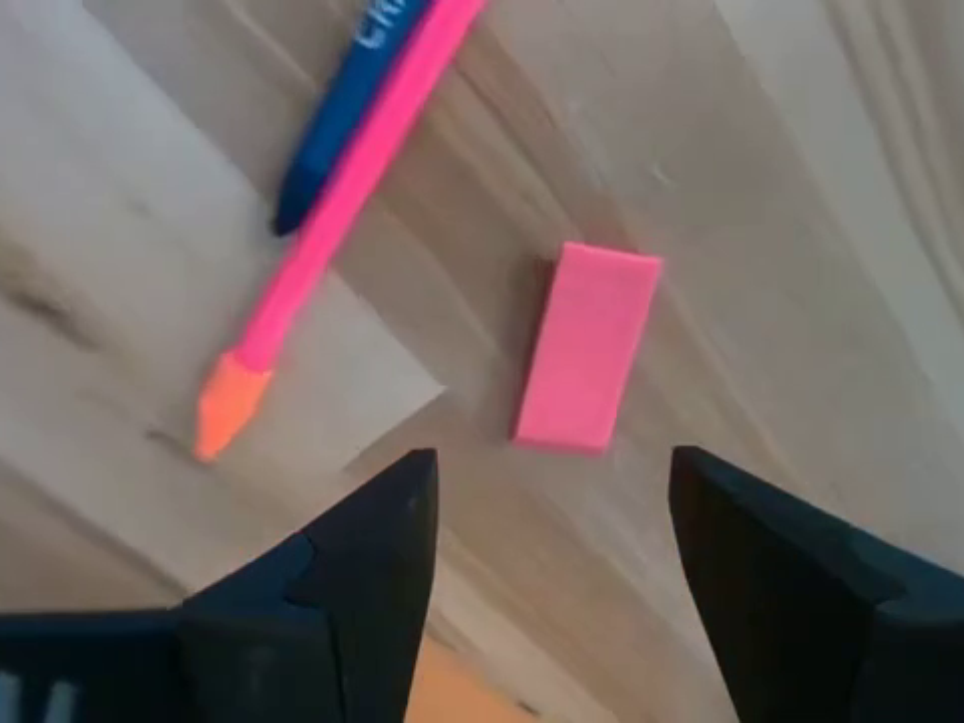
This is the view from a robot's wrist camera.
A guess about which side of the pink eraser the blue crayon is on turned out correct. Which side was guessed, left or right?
left
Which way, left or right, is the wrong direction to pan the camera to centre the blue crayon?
right
